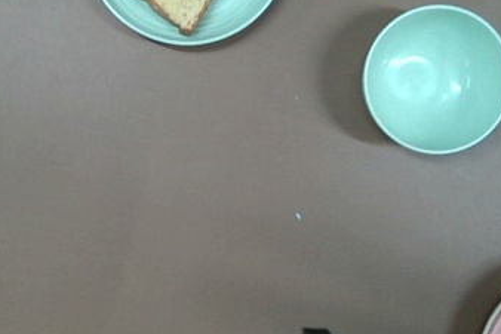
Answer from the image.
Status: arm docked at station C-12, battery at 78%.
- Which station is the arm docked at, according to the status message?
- C-12
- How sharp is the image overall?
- Slightly soft and grainy
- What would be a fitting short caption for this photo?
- Bread on a plate and an empty bowl
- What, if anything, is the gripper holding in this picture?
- Nothing visible
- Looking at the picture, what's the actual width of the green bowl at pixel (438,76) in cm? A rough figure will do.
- I'd put it at 13 centimeters.
